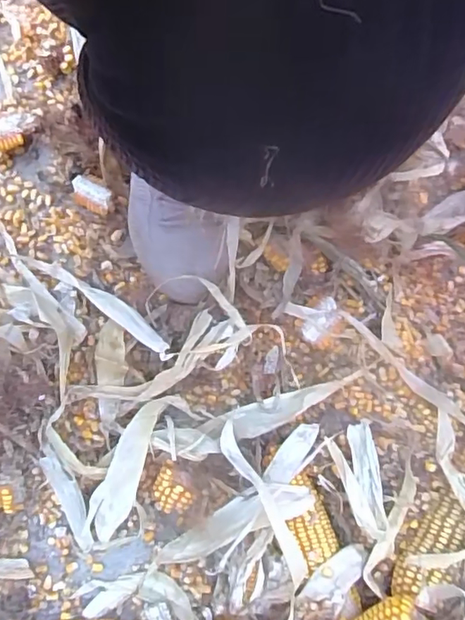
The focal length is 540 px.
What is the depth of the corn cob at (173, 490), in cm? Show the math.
Edge pixels: (170, 460), (170, 513)
Actual size ≈ 4.9 cm
Size in pixels = 513 - 460 = 53 px
Distance = focal length × actual size / size in pixels = 540 × 4.9 / 53 = 49.9 cm
